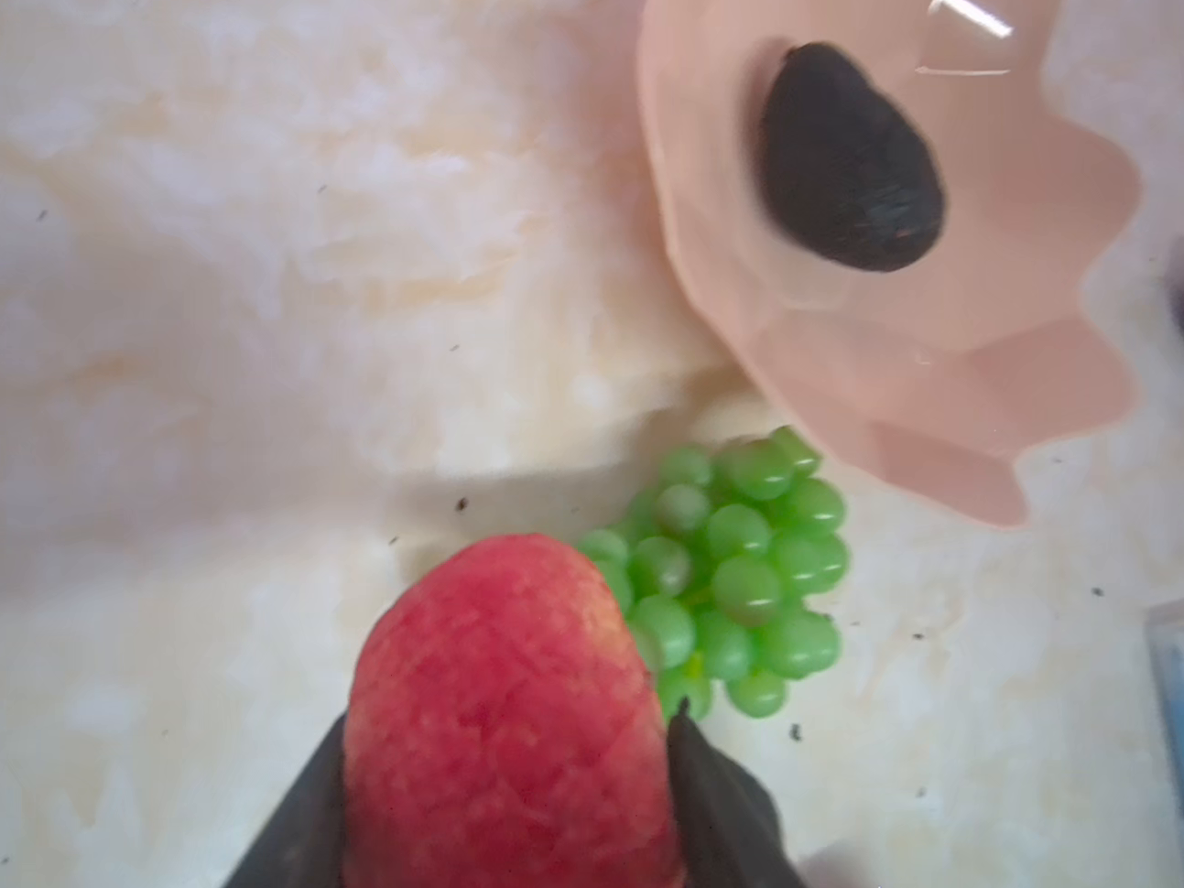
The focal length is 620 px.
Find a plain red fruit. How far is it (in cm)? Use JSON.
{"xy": [512, 844], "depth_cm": 6.9}
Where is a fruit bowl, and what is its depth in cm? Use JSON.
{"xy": [946, 363], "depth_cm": 27.0}
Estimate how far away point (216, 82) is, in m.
0.19
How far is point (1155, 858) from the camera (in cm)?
32.1
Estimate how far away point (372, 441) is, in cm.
19.8
